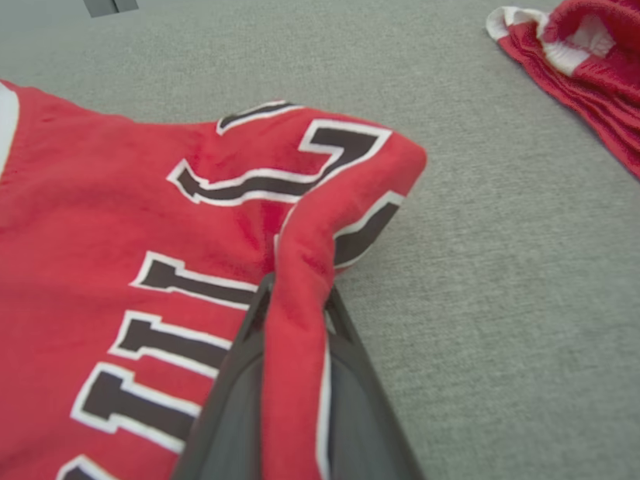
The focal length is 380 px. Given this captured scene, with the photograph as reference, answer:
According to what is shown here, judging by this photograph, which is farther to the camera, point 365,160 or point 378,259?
point 378,259

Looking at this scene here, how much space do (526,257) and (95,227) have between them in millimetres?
137

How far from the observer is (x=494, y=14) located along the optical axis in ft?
0.735

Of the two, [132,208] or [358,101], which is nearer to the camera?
[132,208]

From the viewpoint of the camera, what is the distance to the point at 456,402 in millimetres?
107

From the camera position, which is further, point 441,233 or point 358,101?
point 358,101

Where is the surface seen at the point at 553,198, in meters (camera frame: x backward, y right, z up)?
(-0.149, 0.086, 0.015)

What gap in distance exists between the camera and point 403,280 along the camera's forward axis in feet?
0.422

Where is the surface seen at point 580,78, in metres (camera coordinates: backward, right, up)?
(-0.181, 0.116, 0.072)

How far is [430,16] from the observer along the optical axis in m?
0.243

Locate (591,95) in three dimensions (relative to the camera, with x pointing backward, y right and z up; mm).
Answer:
(-176, 117, 62)

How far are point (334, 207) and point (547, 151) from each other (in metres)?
0.117

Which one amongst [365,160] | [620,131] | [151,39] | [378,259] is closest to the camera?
[365,160]

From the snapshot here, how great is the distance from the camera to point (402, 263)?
132 millimetres

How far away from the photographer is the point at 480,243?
0.137m

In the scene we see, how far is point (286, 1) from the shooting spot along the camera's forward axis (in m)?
0.274

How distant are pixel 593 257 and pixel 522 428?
6.5 cm

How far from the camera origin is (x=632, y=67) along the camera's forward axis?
0.577ft

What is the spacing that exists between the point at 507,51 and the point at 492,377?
17.3 cm

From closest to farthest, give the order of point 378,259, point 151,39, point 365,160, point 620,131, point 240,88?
1. point 365,160
2. point 378,259
3. point 620,131
4. point 240,88
5. point 151,39

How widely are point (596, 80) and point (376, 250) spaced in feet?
0.428

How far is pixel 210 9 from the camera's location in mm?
273
